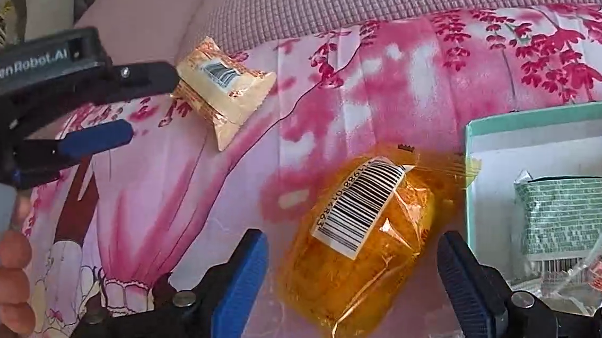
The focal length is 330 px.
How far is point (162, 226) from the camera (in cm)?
21.4
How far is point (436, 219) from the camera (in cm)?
14.6
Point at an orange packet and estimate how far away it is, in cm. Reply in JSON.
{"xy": [365, 252], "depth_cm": 12.9}
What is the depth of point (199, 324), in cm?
6.9
